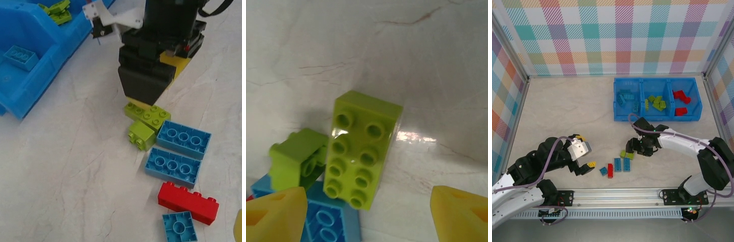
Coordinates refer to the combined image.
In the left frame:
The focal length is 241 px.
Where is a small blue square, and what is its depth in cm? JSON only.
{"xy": [179, 227], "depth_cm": 26.5}
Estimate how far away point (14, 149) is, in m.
0.38
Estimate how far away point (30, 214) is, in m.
0.32
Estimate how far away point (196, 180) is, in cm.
30.4
